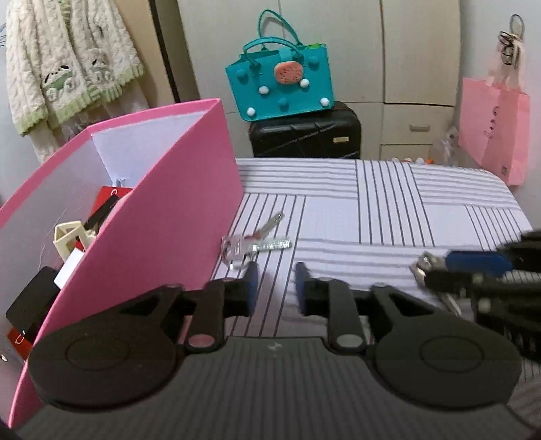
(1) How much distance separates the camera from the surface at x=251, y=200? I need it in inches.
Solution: 10.6
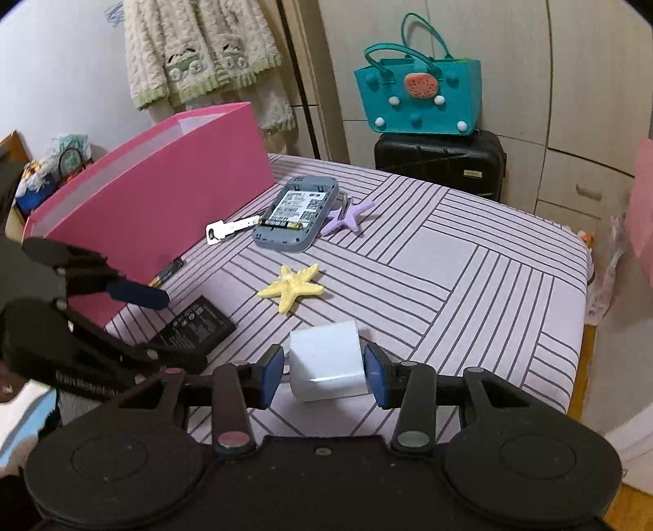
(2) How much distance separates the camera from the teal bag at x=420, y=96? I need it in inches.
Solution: 24.0
